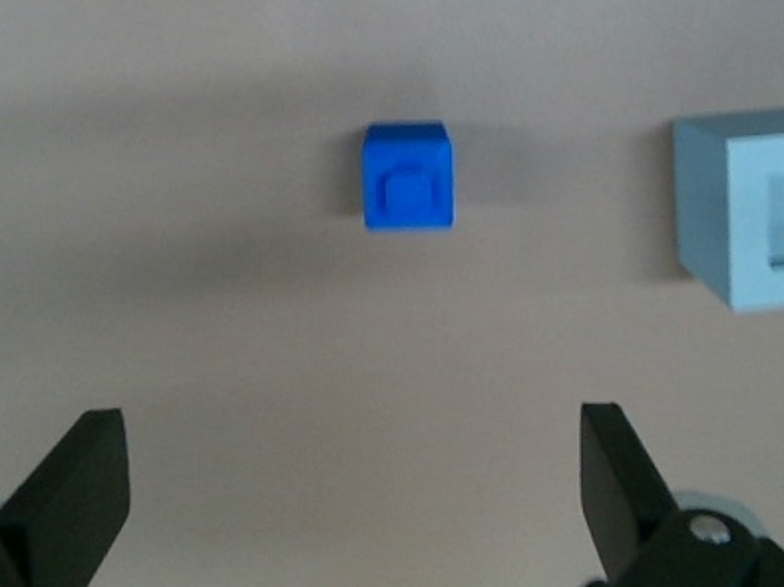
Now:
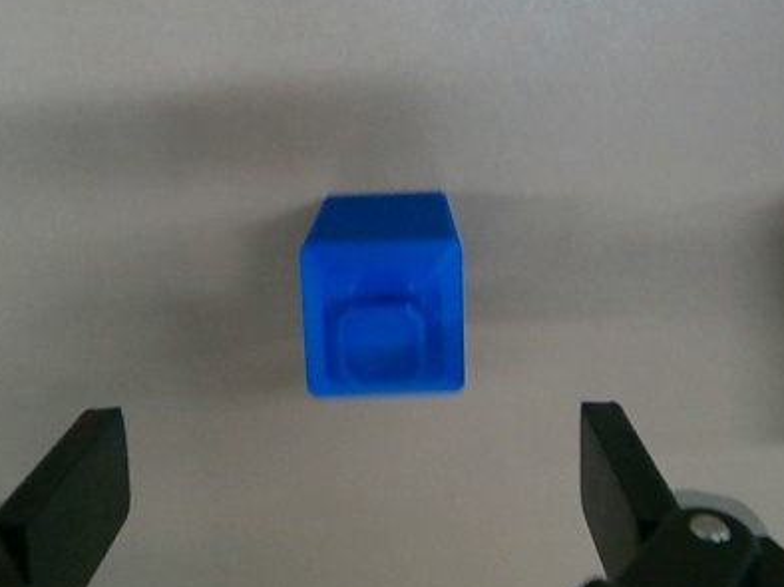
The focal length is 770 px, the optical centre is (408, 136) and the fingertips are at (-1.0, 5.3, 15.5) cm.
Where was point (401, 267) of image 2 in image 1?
[419, 155]
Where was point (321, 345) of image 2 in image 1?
[374, 195]
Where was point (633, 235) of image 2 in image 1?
[559, 151]
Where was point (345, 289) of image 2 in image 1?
[386, 167]
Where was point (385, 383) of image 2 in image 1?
[410, 219]
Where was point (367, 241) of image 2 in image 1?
[399, 140]
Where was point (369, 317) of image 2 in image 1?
[401, 181]
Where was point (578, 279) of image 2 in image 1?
[524, 177]
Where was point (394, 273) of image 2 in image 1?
[415, 159]
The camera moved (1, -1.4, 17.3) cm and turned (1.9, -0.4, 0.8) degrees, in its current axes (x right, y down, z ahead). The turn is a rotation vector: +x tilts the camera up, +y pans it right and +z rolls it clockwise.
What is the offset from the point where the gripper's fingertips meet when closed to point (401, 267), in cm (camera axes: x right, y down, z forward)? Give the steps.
Match in image 1: (419, 155)
Lens distortion: small
With the camera's turn undone = (419, 155) rotated by (-1.9, 0.4, -0.8) degrees = (425, 180)
Shift in y = 180 - 267 = -87 px
Pixels from centre = 180 - 136 = 44 px
Depth = (focal length · move down - pixels from centre · move ahead) / shift = (770 · (-1.4) - 44 · 17.3) / (-87) = (-1078 - 761.2) / (-87) = -1839.2 / (-87) = 21.1 cm
Right of the camera = (x - centre x) · depth / focal length = (401 - 408) · 21.1 / 770 = -0.2 cm
Down from the camera = (y - centre y) · depth / focal length = (267 - 136) · 21.1 / 770 = 3.6 cm
From the fingertips = (right, down, depth) - fingertips = (-0.2, 3.6, 21.1) - (-1.0, 5.3, 15.5) = (0.8, -1.7, 5.6) cm
Between the fingers? no
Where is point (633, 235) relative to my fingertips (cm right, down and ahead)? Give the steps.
Match in image 1: (559, 151)
Lens distortion: small
With the camera's turn undone = (559, 151) rotated by (-1.9, 0.4, -0.8) degrees = (565, 174)
Shift in x = 565 - 633 = -68 px
Pixels from centre = 565 - 408 = 157 px
Depth = (focal length · move right - pixels from centre · move ahead) / shift = (770 · 1 - 157 · 17.3) / (-68) = (770 - 2716.1) / (-68) = -1946.1 / (-68) = 28.6 cm
Right of the camera = (x - centre x) · depth / focal length = (633 - 408) · 28.6 / 770 = 8.4 cm
Down from the camera = (y - centre y) · depth / focal length = (235 - 136) · 28.6 / 770 = 3.7 cm
From the fingertips = (right, down, depth) - fingertips = (8.4, 3.7, 28.6) - (-1.0, 5.3, 15.5) = (9.4, -1.6, 13.1) cm
Between the fingers? no
